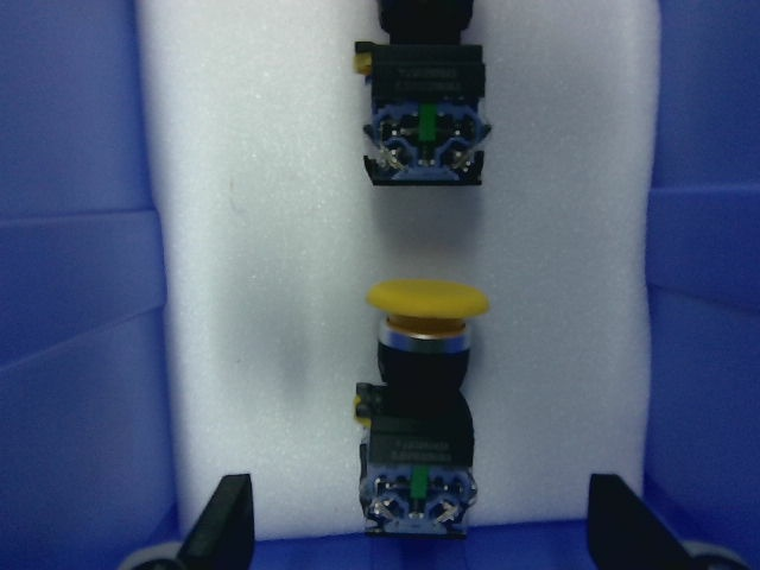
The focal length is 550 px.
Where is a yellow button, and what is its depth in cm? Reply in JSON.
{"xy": [407, 297], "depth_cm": 17.2}
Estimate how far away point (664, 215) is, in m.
0.179
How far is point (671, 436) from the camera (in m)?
0.184
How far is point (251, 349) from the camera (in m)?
0.195
